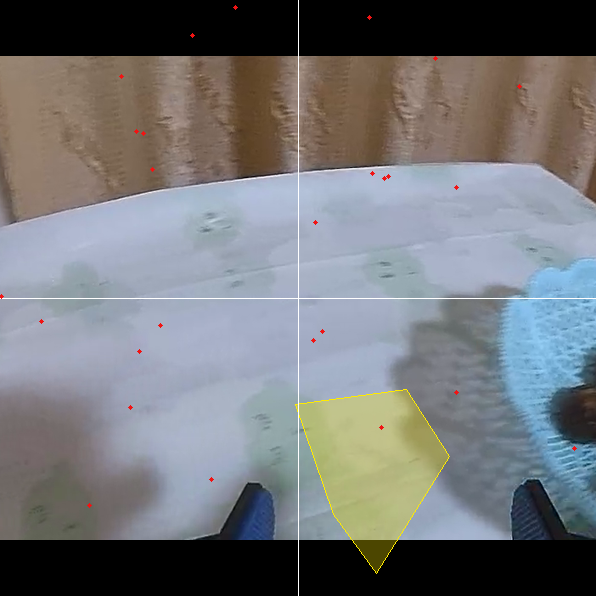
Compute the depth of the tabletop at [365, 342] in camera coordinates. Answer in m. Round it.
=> 0.31 meters.
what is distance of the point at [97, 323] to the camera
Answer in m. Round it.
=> 0.33 meters.
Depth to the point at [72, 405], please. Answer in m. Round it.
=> 0.27 meters.
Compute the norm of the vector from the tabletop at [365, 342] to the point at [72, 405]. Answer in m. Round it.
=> 0.18 meters.
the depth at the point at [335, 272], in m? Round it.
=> 0.37 meters.
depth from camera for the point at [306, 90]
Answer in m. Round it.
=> 0.59 meters.
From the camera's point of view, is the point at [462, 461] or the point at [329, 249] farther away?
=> The point at [329, 249].
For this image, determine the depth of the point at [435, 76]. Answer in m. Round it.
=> 0.74 meters.
